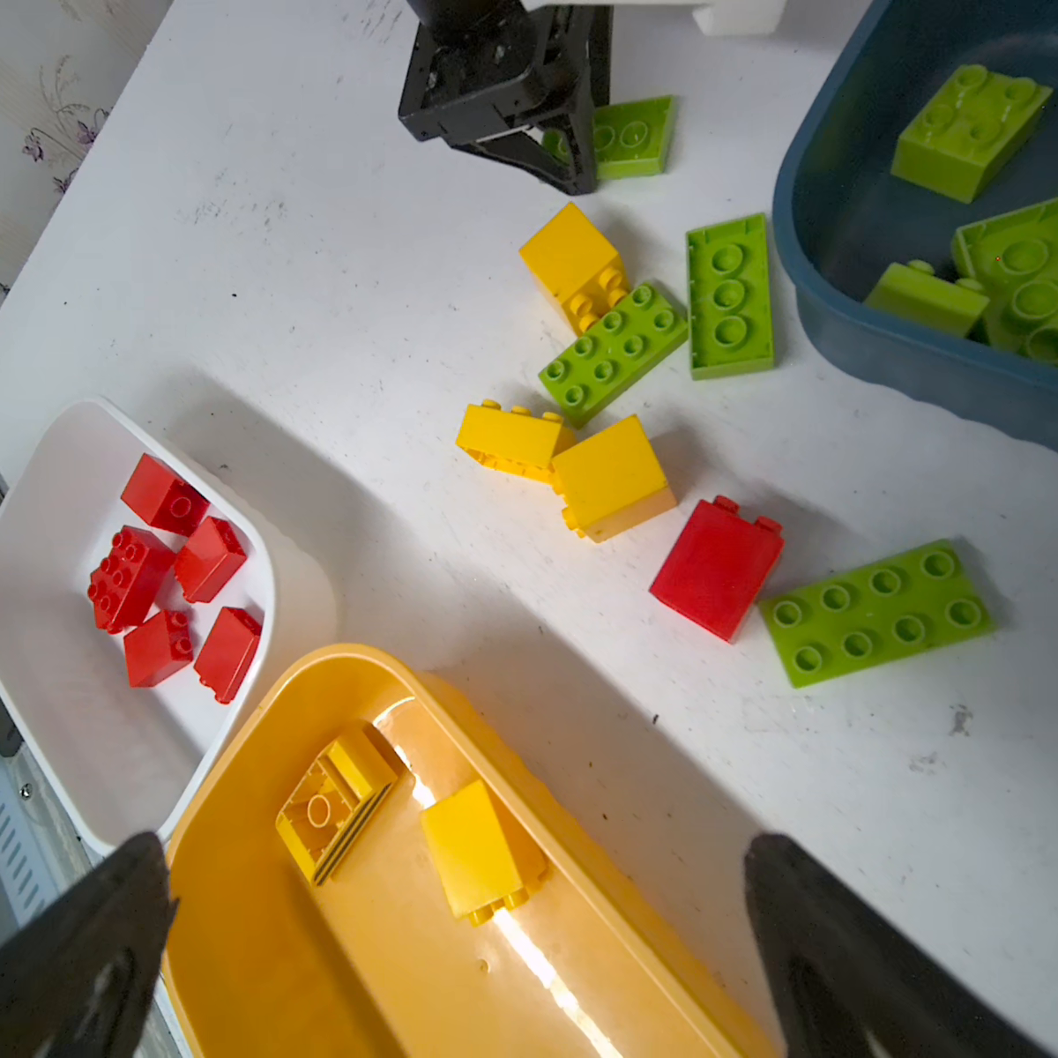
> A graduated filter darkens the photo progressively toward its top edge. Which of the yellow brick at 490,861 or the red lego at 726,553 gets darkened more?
the red lego
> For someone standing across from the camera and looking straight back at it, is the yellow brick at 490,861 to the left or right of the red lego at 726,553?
right
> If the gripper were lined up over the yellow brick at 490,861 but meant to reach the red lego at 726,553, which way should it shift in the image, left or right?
right
